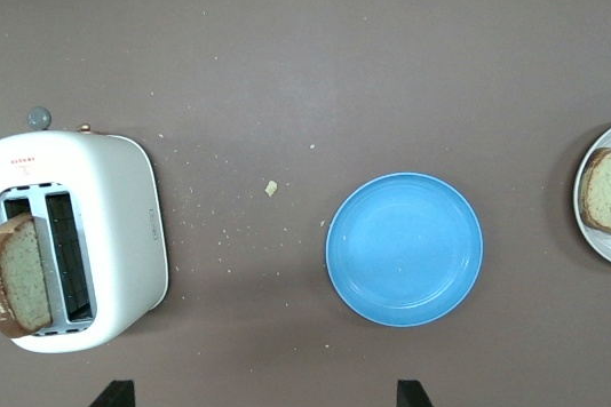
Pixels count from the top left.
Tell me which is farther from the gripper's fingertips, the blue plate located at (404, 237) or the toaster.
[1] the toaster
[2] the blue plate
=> [2] the blue plate
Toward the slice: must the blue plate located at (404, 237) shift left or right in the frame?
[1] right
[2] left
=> [2] left
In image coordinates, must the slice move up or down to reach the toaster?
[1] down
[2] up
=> [2] up
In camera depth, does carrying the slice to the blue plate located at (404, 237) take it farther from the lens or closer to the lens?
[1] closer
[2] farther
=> [2] farther
